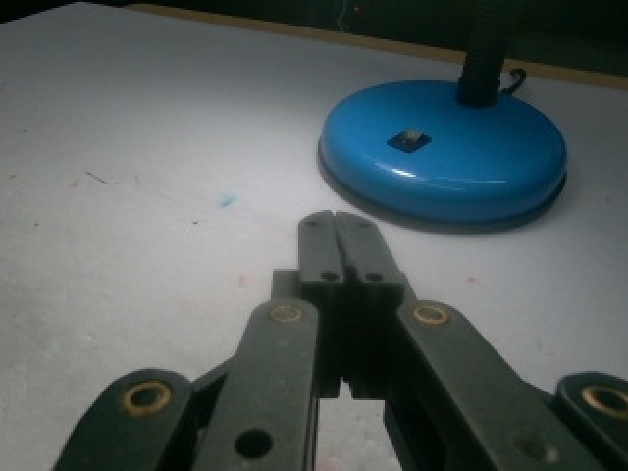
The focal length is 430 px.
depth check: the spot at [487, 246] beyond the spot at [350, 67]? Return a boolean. False
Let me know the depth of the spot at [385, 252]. 90 mm, roughly.
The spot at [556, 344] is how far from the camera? Looks like 166 mm.
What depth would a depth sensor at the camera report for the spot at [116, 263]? Looks like 198 mm.
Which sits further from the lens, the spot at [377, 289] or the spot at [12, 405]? Probably the spot at [12, 405].
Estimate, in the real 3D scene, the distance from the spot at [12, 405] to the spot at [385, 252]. The distance is about 143 mm.
